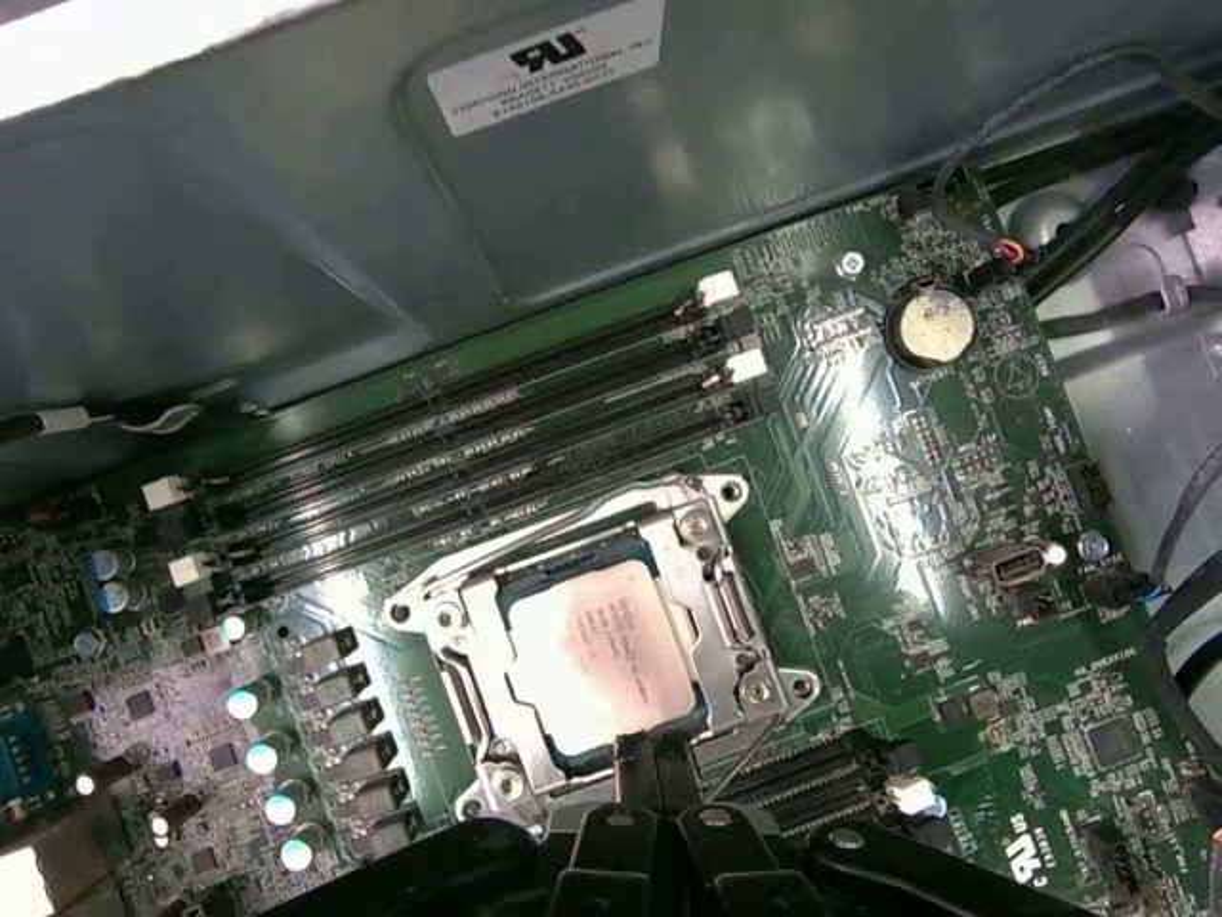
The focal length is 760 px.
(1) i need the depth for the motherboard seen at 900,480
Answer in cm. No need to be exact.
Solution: 20
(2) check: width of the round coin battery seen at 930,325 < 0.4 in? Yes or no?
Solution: no
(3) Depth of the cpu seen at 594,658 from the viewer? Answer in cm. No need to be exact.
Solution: 20
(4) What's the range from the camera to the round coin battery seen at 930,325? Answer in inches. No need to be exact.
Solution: 8
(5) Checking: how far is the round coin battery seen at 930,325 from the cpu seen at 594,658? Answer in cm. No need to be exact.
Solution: 12
